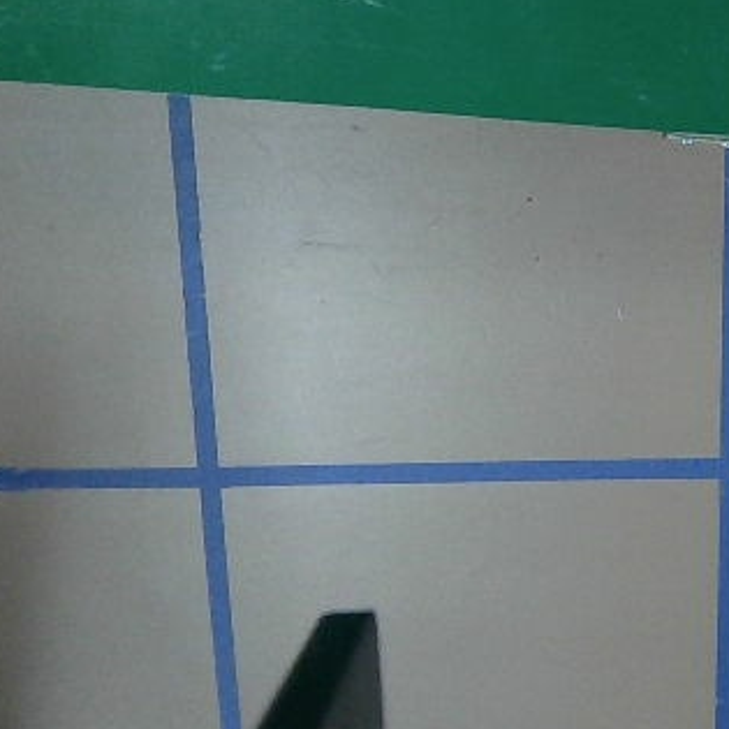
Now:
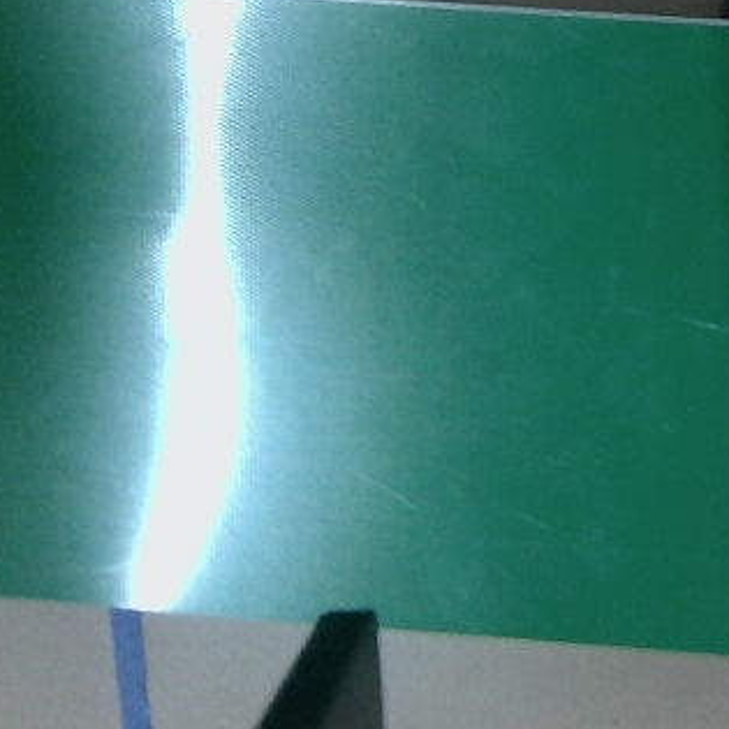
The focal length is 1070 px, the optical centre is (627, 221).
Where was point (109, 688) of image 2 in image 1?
[175, 241]
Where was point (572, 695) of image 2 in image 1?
[511, 242]
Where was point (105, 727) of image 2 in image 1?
[171, 271]
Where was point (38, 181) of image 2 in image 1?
out of view
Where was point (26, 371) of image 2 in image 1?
out of view
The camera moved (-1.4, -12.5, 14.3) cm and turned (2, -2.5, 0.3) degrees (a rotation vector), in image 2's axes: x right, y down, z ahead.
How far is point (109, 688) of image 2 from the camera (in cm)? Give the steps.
Match in image 1: (175, 241)
Lens distortion: small
Corrected for the turn = (175, 241) rotated by (-2, 2.5, -0.3) degrees = (229, 280)
Parallax in y = 280 - 688 = -408 px
Pixels from centre = 280 - 221 = 59 px
Depth = (focal length · move down - pixels from centre · move ahead) / parallax = (1070 · (-12.5) - 59 · 14.3) / (-408) = (-13375 - 843.7) / (-408) = -14218.7 / (-408) = 34.8 cm
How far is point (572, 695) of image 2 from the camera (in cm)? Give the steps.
Match in image 1: (511, 242)
Lens distortion: small
Corrected for the turn = (511, 242) rotated by (-2, 2.5, -0.3) degrees = (558, 280)
Parallax in y = 280 - 695 = -415 px
Pixels from centre = 280 - 221 = 59 px
Depth = (focal length · move down - pixels from centre · move ahead) / parallax = (1070 · (-12.5) - 59 · 14.3) / (-415) = (-13375 - 843.7) / (-415) = -14218.7 / (-415) = 34.3 cm
